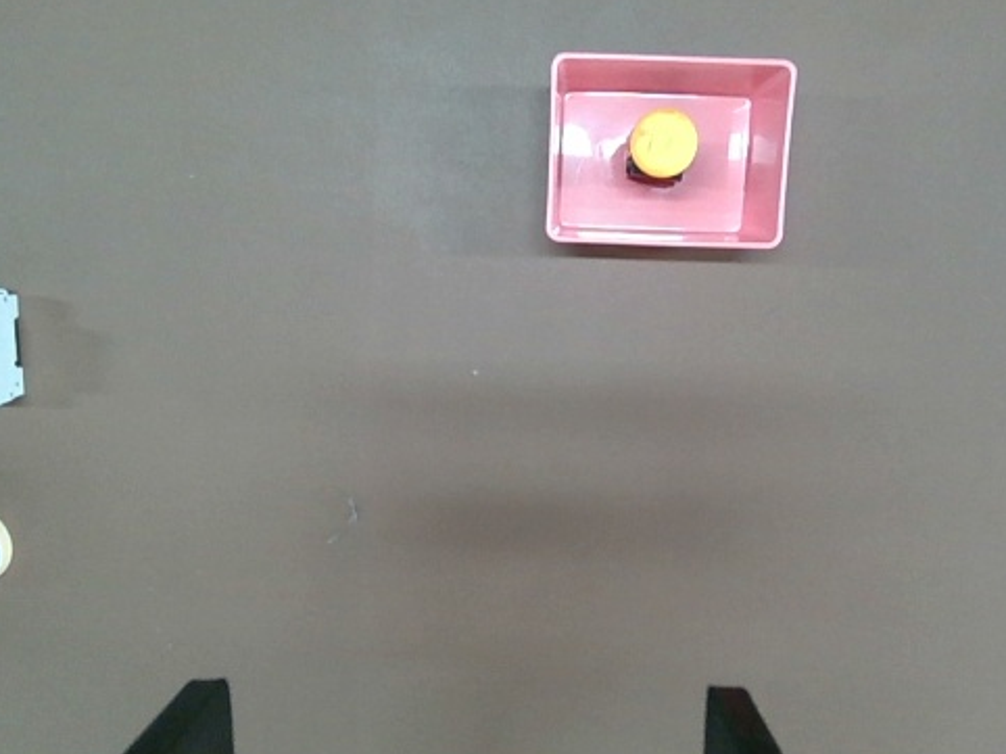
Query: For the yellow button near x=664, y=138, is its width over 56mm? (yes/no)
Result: No
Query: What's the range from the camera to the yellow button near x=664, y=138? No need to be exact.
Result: About 18in
